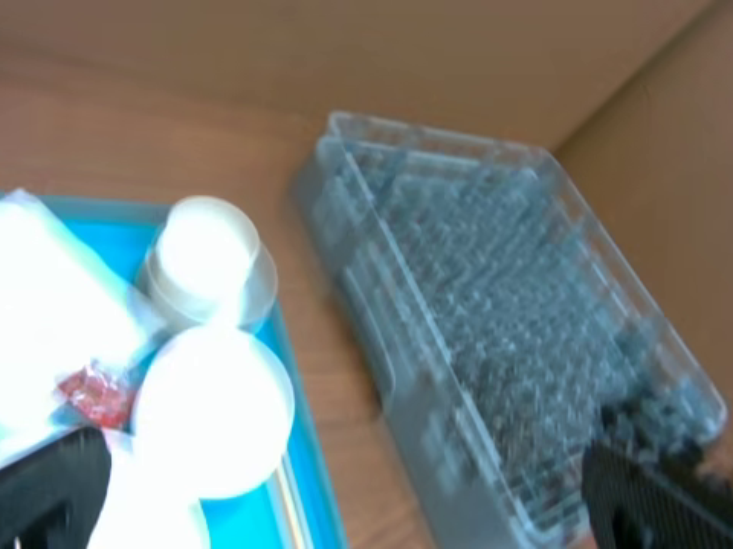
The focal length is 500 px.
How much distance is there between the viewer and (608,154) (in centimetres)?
96.5

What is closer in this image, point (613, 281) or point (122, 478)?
point (122, 478)

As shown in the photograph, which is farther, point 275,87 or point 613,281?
point 613,281

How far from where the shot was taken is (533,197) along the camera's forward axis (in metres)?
0.863

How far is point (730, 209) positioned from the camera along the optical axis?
82.0cm

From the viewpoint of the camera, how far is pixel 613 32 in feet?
2.608

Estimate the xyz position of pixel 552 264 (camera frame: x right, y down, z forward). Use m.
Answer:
(0.297, -0.016, 0.805)

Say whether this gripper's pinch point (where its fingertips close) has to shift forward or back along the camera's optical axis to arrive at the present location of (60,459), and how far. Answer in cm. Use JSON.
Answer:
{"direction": "back", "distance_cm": 1.7}

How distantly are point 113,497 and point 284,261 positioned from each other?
11.39 inches

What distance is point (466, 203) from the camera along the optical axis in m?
0.776

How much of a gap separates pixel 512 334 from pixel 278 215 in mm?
338

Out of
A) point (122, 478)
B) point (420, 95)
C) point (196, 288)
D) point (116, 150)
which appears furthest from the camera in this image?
point (420, 95)

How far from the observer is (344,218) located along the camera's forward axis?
558mm

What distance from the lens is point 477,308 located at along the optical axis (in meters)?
0.651

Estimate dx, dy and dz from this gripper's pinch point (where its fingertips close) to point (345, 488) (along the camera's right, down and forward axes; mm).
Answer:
(-14, 160, 351)

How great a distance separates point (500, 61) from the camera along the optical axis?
0.770m

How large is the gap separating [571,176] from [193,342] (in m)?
0.882

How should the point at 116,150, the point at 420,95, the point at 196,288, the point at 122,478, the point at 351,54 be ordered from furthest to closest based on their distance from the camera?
the point at 420,95 → the point at 351,54 → the point at 116,150 → the point at 196,288 → the point at 122,478

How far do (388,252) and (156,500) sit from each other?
0.989ft

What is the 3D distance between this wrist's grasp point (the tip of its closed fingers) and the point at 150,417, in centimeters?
29.5

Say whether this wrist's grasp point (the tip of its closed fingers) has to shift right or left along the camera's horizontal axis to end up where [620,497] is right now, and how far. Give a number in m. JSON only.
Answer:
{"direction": "right", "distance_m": 0.047}

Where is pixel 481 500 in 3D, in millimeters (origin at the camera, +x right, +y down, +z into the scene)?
(99, 195, 428)

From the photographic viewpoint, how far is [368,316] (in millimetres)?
533

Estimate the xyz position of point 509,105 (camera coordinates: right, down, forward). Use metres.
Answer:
(0.248, -0.294, 0.870)

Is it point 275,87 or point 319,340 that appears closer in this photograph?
point 319,340

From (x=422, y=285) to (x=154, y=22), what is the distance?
43.2 cm

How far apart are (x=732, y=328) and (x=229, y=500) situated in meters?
0.840
